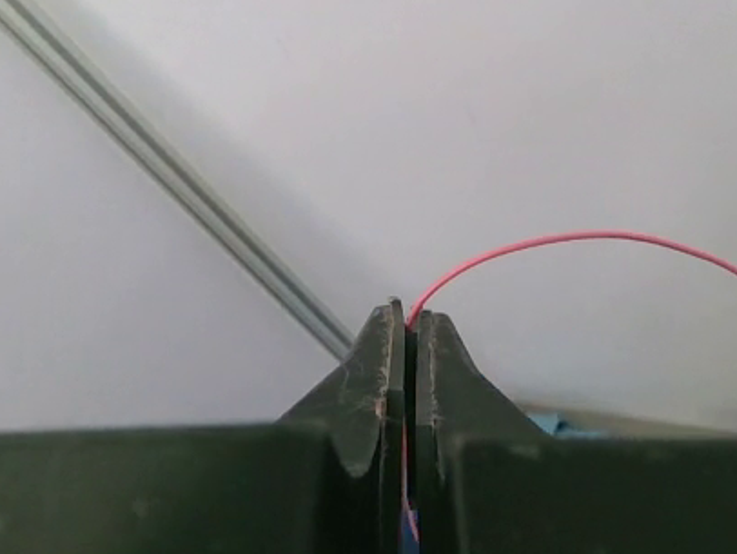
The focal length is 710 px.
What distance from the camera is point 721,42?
0.338 metres

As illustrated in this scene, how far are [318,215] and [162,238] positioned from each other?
0.179 meters

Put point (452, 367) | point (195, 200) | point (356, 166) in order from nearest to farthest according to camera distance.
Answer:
point (452, 367), point (356, 166), point (195, 200)

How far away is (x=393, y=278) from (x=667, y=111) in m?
0.379

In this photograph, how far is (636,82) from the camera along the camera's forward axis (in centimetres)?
38.4

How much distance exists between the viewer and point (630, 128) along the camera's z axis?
411mm

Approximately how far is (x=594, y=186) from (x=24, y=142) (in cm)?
51.6

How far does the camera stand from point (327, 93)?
0.539 m

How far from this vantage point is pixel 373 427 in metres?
0.085

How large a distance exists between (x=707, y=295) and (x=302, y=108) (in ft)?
1.117

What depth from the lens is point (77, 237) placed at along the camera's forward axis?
0.706 m

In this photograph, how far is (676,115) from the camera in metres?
0.387

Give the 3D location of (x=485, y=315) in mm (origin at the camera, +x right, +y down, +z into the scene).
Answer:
(114, 37, 685)

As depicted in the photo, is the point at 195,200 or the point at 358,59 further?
the point at 195,200

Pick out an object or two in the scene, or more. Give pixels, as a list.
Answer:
- thin red wire (665, 244)

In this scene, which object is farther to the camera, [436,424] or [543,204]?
[543,204]

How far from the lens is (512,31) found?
1.323 feet

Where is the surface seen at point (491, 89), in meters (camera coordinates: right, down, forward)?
(0.079, -0.120, 0.447)
